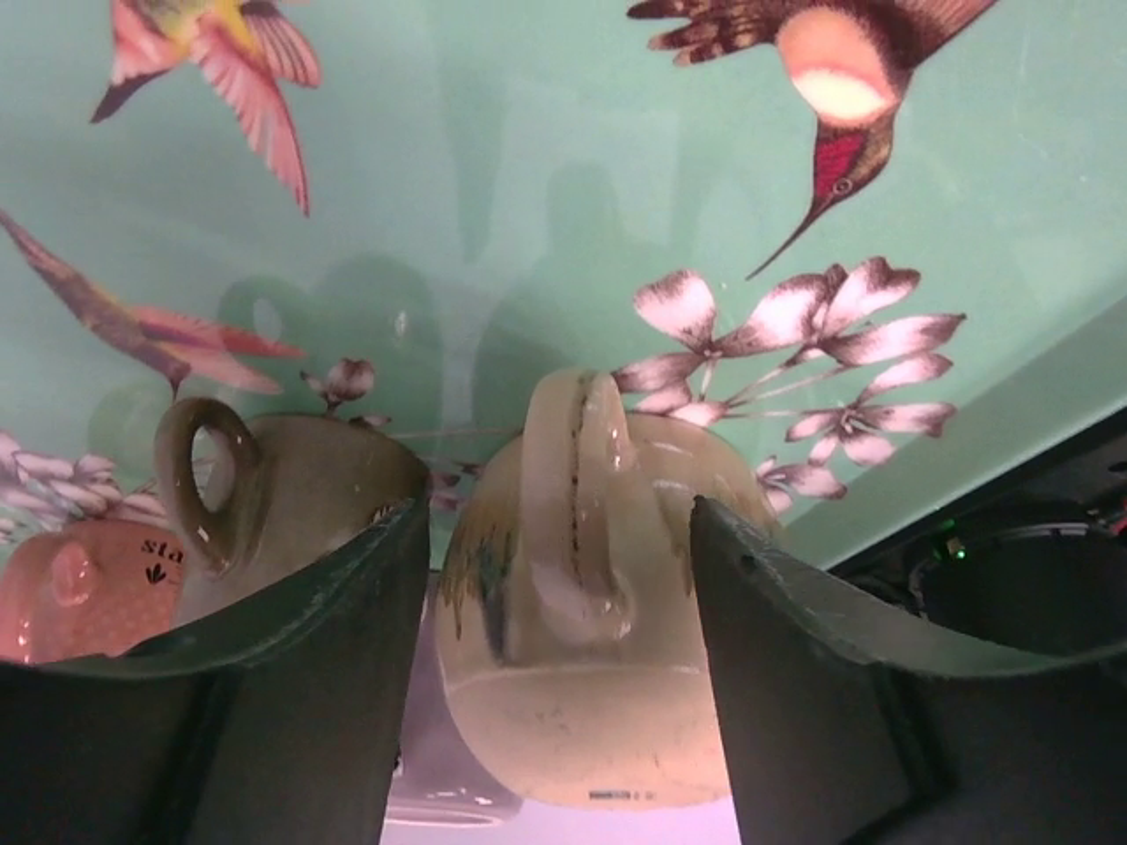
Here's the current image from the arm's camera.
Can I get the width of the handle at (213,536) in millimeters? A rough figure will do.
Answer:
~25 millimeters
how long the handle at (213,536) in real life
I need it in millimeters. A rough figure will do.
Answer:
~44 millimeters
